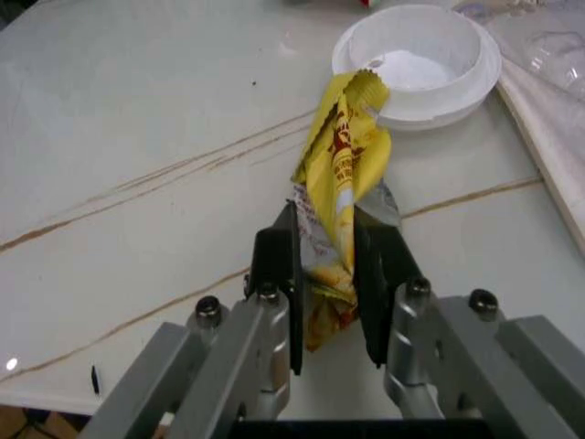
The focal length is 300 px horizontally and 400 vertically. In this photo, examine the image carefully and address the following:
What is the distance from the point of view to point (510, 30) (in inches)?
7.89

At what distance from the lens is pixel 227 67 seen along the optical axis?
241mm

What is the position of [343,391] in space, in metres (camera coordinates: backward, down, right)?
(-0.106, 0.046, 0.019)

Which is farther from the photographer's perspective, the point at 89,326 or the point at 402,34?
the point at 402,34

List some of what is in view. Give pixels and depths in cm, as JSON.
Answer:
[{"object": "yellow wrapper", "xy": [343, 155], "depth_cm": 13.6}]

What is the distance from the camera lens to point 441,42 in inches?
7.62

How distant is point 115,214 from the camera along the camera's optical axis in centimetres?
17.4

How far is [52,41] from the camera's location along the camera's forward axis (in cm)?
34.2

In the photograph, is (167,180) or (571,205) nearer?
(571,205)

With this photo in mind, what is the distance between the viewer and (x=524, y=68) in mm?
177

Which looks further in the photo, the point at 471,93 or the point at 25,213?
the point at 25,213

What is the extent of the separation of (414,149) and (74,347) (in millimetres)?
182

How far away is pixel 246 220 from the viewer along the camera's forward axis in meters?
0.154

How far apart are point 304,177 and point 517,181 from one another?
0.330 feet

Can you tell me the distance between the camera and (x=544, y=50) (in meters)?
0.183

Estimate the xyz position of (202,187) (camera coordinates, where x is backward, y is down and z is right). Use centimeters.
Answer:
(-17.3, -1.5, -5.1)

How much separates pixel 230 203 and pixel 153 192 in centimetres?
5.3

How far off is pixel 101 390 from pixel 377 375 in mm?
110
